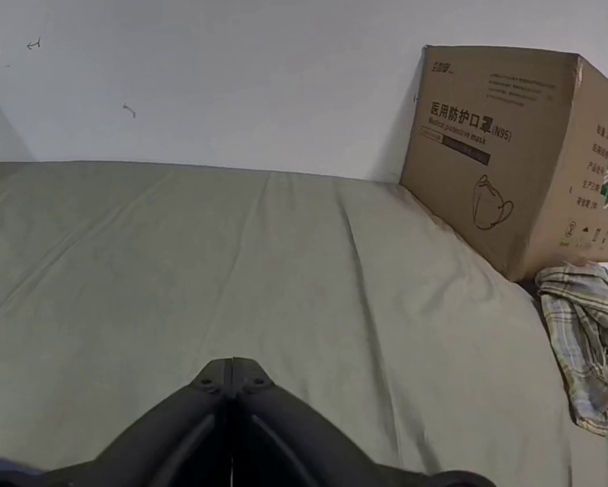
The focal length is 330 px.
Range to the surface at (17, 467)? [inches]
6.5 inches.
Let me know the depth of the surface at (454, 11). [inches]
35.5 inches.
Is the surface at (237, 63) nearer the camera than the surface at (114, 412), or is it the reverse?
The surface at (114, 412).
